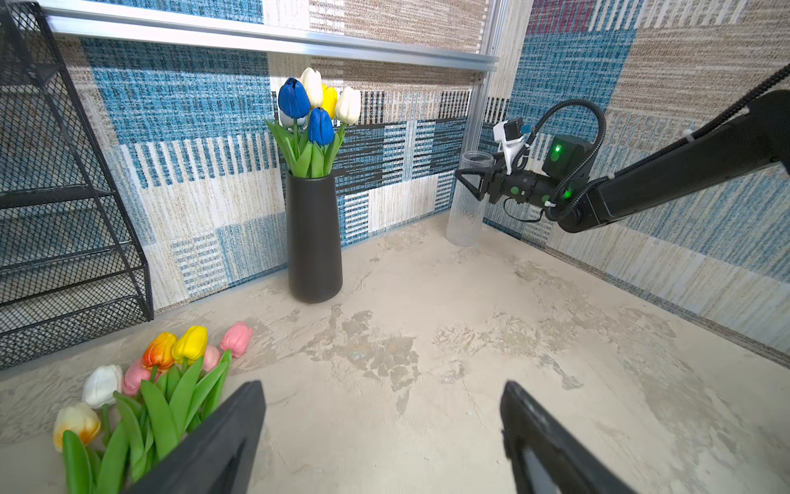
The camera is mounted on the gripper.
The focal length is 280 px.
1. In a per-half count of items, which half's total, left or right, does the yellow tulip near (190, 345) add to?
Left
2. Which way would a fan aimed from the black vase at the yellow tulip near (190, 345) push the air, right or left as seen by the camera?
Left
